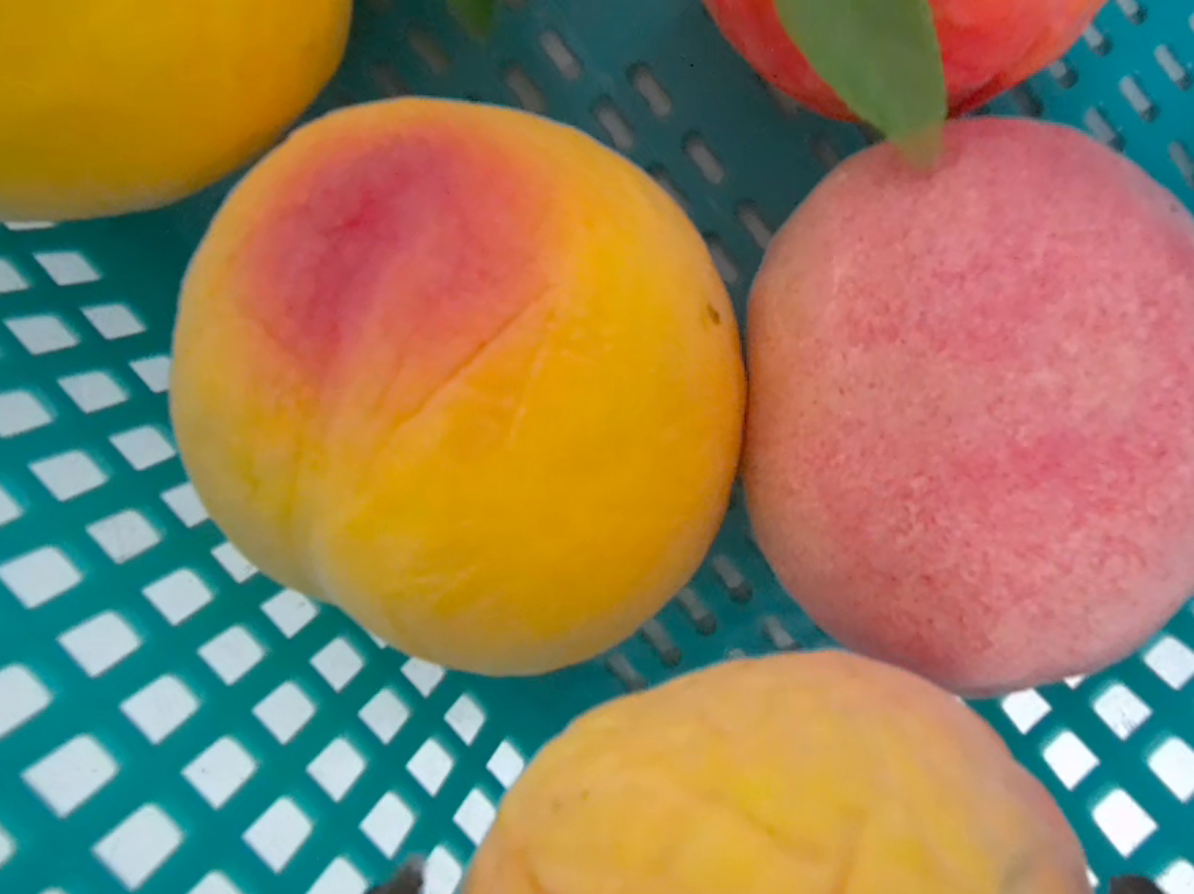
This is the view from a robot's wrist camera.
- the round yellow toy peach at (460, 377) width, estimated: 6.8 cm
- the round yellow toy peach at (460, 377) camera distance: 9.8 cm
